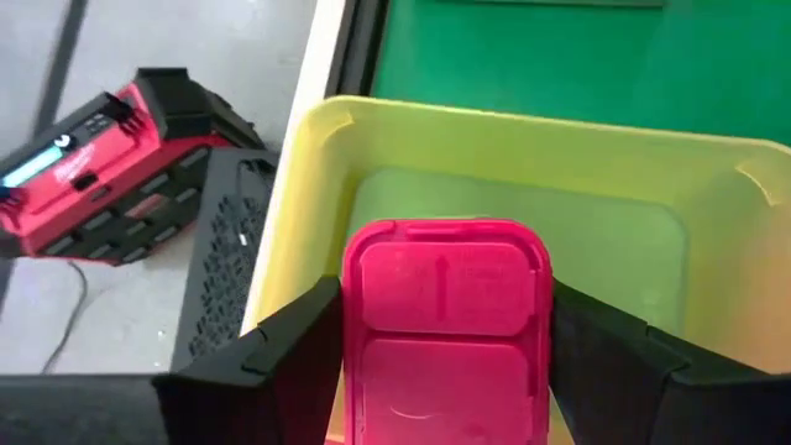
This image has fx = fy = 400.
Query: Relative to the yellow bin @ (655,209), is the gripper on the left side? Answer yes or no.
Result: Yes.
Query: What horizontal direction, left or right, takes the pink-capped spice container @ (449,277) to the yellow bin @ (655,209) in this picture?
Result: Right.
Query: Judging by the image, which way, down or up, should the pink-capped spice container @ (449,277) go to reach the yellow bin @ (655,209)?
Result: Up.
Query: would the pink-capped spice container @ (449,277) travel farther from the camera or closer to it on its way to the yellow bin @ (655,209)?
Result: Farther.
